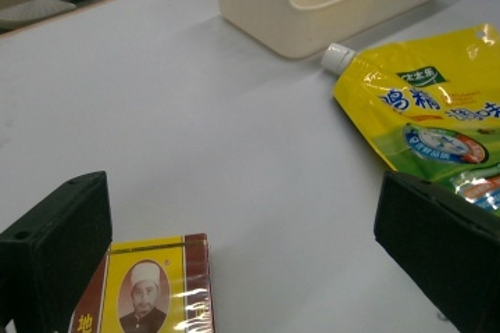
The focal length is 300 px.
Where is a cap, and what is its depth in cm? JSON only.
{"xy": [339, 54], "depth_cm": 23.4}
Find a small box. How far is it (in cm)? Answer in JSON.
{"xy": [296, 25], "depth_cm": 23.4}
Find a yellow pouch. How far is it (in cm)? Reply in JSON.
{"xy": [418, 88], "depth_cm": 22.6}
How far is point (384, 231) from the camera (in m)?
0.077
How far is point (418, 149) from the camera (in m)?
0.166
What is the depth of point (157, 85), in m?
0.262
